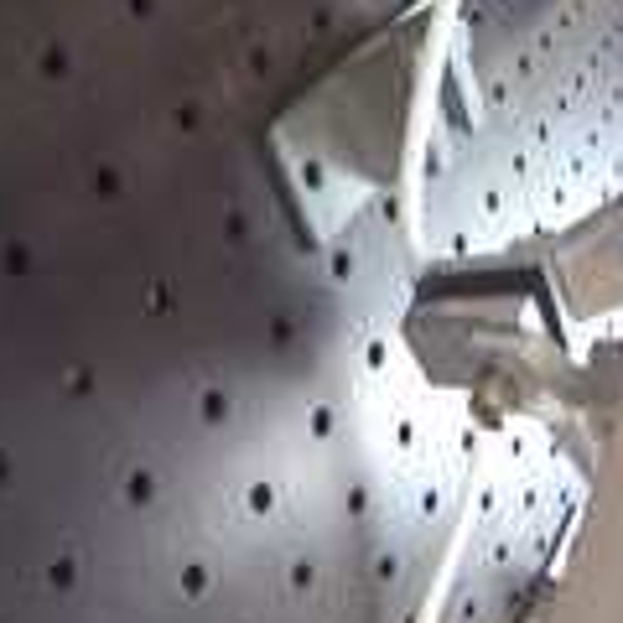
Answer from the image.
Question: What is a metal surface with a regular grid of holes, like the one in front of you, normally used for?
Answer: It is normally used for mounting or fastening parts and equipment in place.

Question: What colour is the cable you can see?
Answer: The cable is white or off-white.

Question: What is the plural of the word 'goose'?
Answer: Geese

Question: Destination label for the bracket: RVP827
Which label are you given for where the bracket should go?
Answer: The bracket should go to the place labelled RVP827.

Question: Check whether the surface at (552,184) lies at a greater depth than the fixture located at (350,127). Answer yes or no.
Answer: Yes.

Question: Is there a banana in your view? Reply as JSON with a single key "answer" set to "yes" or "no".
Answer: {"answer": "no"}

